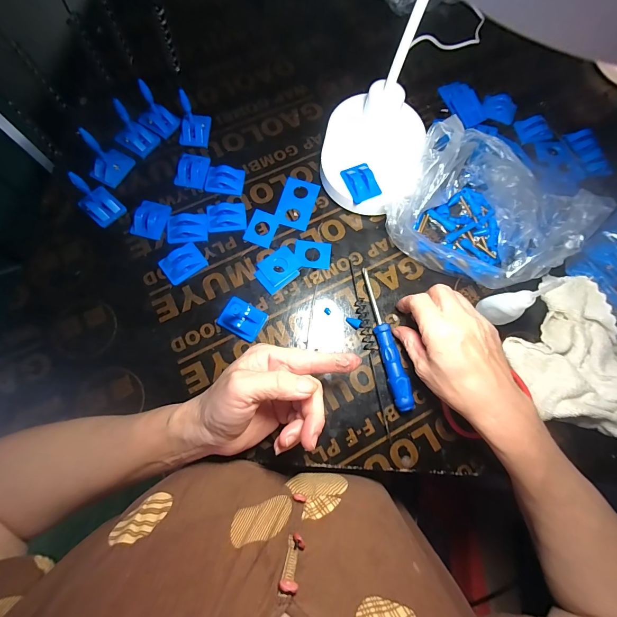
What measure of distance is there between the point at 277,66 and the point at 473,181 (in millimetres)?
306

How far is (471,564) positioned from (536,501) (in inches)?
18.88

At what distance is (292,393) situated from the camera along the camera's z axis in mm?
232

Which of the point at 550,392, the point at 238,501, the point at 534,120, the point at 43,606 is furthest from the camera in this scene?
the point at 534,120

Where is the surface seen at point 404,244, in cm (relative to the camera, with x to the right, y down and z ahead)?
(10.5, -7.0, 34.2)

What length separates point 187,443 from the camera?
0.247 metres

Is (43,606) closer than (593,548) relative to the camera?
Yes

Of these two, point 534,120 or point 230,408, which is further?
point 534,120

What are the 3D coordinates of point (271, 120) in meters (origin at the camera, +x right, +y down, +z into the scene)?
(-0.048, -0.244, 0.404)

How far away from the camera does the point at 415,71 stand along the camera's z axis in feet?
1.414

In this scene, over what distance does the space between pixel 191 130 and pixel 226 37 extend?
7.42 inches

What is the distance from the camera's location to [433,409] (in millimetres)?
320

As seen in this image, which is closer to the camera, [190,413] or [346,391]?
[190,413]

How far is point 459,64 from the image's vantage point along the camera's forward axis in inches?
17.03

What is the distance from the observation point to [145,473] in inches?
10.13

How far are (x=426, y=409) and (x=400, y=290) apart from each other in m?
0.130

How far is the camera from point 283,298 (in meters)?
0.342

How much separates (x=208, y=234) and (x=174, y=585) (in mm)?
304

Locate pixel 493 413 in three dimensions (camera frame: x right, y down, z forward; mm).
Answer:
(148, 84, 249)

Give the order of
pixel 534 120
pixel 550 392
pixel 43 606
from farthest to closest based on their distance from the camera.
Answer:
pixel 534 120 > pixel 550 392 > pixel 43 606

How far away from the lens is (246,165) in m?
0.382

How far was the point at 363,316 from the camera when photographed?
338mm

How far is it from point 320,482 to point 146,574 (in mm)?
146
